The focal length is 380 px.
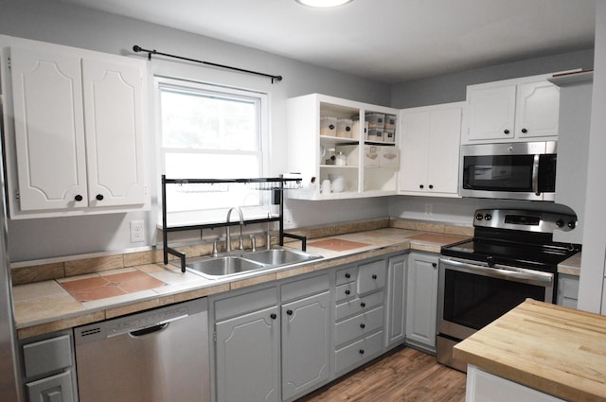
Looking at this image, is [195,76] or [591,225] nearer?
[591,225]

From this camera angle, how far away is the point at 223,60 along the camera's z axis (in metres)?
2.68

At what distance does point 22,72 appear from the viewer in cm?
166

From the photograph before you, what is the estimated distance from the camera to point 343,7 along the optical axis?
2102 mm

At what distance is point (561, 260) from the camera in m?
2.52

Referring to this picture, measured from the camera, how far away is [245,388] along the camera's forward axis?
216cm

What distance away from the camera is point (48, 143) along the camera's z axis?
1740 mm

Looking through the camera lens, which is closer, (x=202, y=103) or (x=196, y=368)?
(x=196, y=368)

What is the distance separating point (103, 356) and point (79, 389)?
0.48 ft

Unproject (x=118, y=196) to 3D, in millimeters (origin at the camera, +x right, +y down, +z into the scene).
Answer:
(-950, -24, 1970)

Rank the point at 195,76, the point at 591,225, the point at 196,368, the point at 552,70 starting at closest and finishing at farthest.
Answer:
the point at 591,225 < the point at 196,368 < the point at 195,76 < the point at 552,70

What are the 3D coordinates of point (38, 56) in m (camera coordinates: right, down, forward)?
(-1.18, -0.64, 1.70)

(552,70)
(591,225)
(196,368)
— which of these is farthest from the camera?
(552,70)

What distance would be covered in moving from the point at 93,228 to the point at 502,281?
2.67 metres

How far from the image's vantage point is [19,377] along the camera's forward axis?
1.38m

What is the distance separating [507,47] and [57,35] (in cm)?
294

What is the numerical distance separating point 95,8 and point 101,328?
5.58 feet

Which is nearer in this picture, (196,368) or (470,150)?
(196,368)

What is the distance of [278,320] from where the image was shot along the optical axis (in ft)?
7.61

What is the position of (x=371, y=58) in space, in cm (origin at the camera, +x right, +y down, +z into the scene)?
(56, -116, 309)

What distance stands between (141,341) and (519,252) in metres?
2.60

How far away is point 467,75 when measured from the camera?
11.4 ft

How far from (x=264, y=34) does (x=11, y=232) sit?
6.08 ft
